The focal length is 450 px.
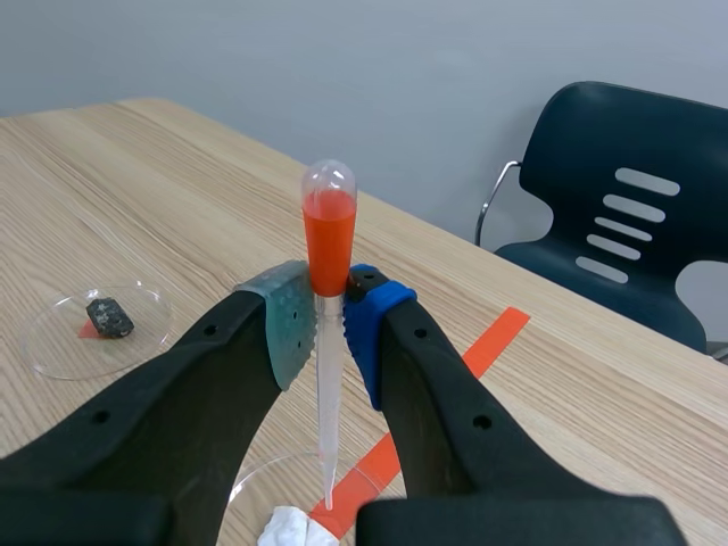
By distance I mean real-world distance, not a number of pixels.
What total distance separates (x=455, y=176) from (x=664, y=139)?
15.85 inches

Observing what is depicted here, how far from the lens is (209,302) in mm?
340

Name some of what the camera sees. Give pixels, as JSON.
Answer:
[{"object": "clear dropper", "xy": [328, 232]}]

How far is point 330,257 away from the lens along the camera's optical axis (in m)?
0.090

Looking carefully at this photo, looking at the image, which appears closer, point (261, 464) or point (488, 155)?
point (261, 464)

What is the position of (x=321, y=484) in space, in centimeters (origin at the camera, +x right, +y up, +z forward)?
(-2.7, -11.4, 23.6)

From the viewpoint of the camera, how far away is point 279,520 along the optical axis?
0.685ft

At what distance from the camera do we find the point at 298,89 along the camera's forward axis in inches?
36.84

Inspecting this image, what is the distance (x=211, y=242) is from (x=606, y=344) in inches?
13.51

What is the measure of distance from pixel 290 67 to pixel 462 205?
481 millimetres

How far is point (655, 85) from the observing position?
0.809 meters

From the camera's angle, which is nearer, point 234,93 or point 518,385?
point 518,385

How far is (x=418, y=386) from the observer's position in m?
0.072

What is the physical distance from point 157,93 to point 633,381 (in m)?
1.023

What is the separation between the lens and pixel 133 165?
0.509 m

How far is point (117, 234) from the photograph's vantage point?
39.7 cm

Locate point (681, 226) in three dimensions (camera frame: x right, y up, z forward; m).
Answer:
(0.562, 0.079, 0.794)
